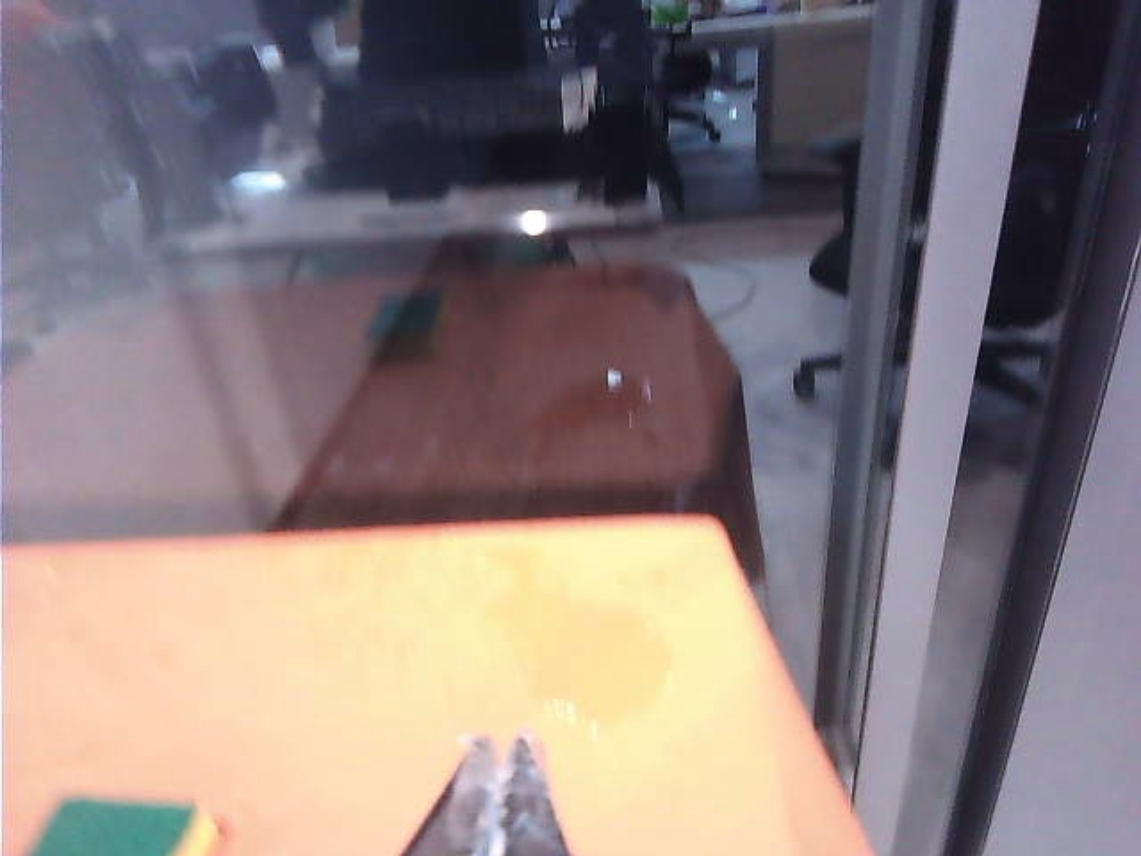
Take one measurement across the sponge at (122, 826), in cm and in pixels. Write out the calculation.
Real size ≈ 7.1 cm
Edges: (45, 826), (213, 826)
Size in the image = 213 - 45 = 168 px
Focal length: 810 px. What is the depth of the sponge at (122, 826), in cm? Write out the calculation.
Depth = focal length · real size / size in the image = 810 · 7.1 / 168 = 34.2 cm
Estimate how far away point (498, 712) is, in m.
0.422
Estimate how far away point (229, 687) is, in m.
0.451
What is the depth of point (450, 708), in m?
0.427
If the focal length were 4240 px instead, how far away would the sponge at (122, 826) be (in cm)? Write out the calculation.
Depth = focal length · real size / size in the image = 4240 · 7.1 / 168 = 179.2 cm
